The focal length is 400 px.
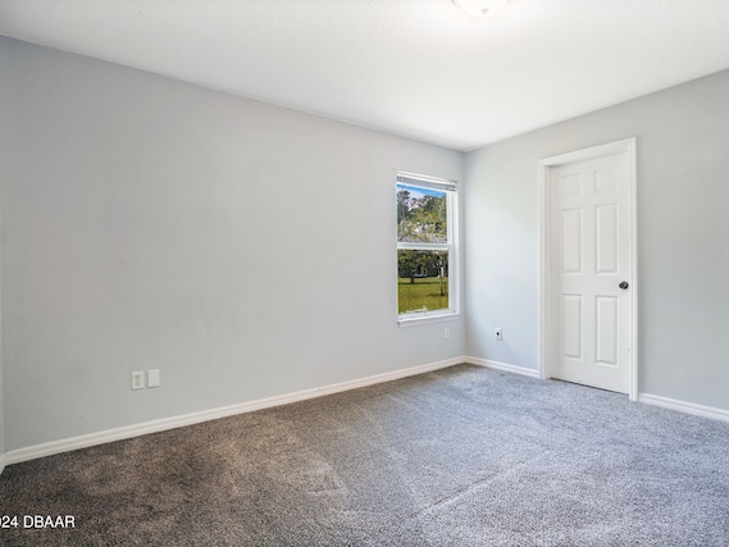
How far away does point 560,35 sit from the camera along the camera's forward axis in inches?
88.9

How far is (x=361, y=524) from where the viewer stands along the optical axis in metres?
1.72

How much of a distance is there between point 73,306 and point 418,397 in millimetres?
2539

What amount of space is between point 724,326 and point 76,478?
412cm

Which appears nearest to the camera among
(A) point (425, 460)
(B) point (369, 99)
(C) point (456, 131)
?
(A) point (425, 460)

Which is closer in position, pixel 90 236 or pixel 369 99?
pixel 90 236

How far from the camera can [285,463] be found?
2.30m

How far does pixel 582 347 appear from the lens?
367 centimetres

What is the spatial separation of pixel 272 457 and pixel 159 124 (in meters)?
2.31

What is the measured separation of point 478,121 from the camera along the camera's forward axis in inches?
143

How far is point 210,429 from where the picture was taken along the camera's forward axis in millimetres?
2799

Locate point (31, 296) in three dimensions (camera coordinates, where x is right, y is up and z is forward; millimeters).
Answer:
(-1936, -135, 2425)

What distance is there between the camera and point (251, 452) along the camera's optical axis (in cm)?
244

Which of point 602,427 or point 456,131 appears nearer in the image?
point 602,427

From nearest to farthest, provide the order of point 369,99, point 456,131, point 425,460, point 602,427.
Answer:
point 425,460, point 602,427, point 369,99, point 456,131

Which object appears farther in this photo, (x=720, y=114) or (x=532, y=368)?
(x=532, y=368)

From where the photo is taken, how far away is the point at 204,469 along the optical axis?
7.38 ft

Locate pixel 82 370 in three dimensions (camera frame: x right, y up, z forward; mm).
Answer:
(-1737, -602, 2558)

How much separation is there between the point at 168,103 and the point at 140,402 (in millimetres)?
2053

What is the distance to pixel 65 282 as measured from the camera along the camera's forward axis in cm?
252

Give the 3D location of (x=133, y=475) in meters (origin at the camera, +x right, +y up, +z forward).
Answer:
(-1.22, -1.08, 2.19)

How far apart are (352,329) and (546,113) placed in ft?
8.49

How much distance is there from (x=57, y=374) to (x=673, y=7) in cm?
399
